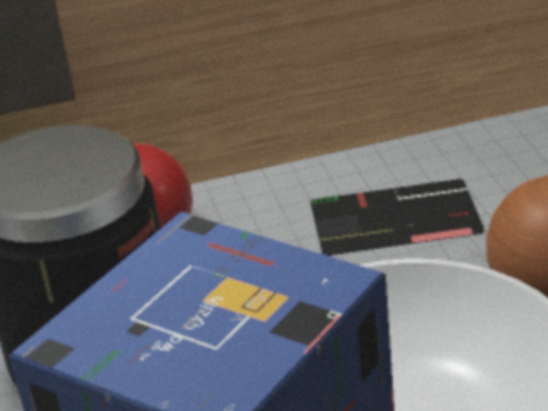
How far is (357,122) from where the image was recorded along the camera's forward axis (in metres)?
2.015

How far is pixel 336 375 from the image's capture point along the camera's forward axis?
1.048 ft

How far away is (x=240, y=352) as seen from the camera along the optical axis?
30.8cm

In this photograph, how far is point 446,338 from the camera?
0.583 m

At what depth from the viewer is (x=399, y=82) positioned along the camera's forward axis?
2110 mm

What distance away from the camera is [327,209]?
70.4 centimetres

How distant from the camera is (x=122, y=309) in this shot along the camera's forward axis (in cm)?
32.7

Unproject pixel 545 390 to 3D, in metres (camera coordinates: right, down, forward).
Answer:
(0.114, 0.078, 0.540)

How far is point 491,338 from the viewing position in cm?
57.3
